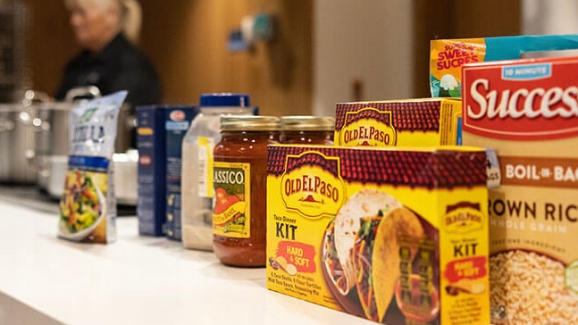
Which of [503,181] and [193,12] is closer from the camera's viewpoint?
[503,181]

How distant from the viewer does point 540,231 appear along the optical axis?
0.72 m

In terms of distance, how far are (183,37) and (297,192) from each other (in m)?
3.92

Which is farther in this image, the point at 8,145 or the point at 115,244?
the point at 8,145

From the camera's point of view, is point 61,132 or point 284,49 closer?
point 61,132

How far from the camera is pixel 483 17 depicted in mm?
3597

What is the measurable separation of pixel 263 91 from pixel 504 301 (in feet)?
11.0

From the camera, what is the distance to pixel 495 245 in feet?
2.49

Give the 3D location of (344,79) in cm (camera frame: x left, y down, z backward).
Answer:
(-25, -37, -386)

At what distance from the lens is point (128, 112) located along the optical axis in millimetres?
2195

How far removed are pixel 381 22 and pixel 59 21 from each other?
6.61 ft

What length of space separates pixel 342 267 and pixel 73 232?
1.95 feet

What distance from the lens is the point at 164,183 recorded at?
1.37 m

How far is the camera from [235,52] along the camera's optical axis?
4.25 m

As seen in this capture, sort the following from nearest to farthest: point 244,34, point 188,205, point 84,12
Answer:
point 188,205
point 84,12
point 244,34

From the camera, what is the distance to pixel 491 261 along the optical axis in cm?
76

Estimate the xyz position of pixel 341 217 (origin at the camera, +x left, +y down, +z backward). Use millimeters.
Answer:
(-49, 52, -796)

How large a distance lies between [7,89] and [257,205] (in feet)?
12.8

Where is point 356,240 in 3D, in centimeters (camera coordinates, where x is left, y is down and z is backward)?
(-6, 7, -78)

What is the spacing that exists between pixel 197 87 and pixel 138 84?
1.43 meters

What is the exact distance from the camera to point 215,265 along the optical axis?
1082 millimetres

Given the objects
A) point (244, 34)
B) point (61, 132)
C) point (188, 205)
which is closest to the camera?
point (188, 205)

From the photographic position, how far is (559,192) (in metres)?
0.71
